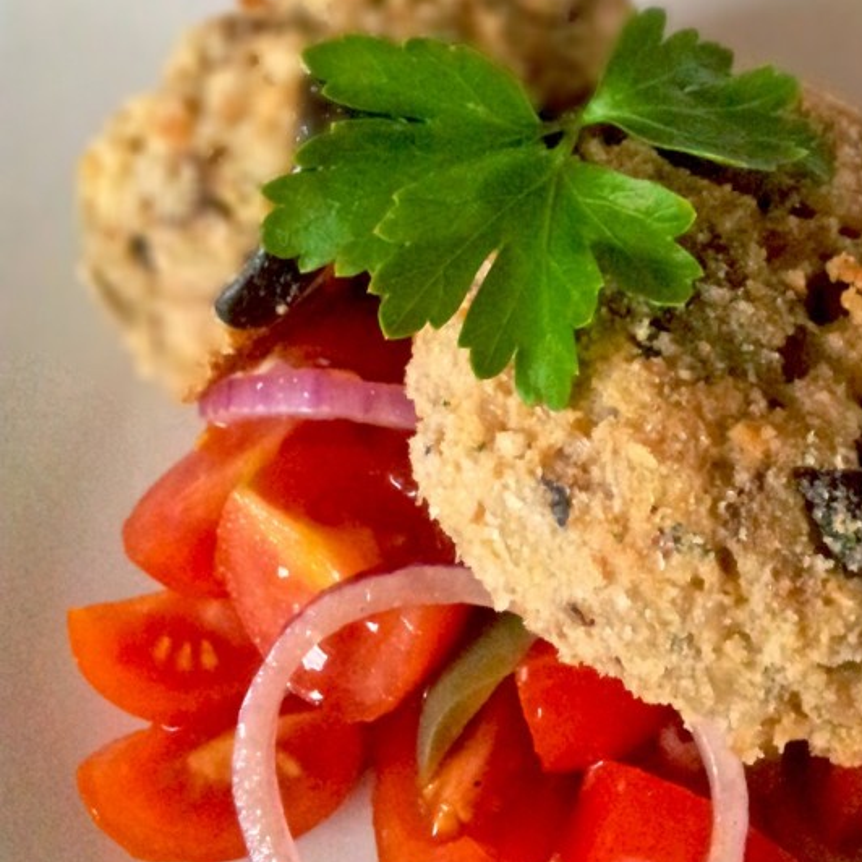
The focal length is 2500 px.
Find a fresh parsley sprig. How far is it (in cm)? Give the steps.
Pixel: (519, 188)
Endpoints: (264, 229), (817, 143)
Apparent size = √((817 - 264)² + (229 - 143)²) = 560 px
Physical size ≈ 5.3 cm
Depth = focal length · physical size / apparent size = 2500 · 5.3 / 560 = 23.7 cm
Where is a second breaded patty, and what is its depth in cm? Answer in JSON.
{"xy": [807, 452], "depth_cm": 22.7}
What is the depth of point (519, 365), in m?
0.23
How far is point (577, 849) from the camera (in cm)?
24.4
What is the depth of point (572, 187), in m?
0.23
